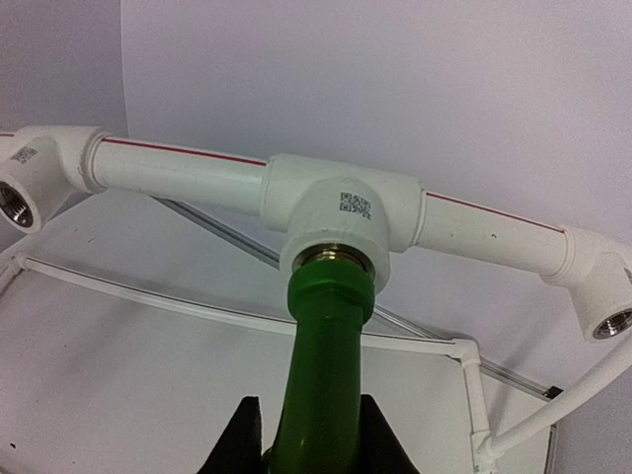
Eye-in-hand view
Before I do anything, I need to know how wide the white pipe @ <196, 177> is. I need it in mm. 22 mm
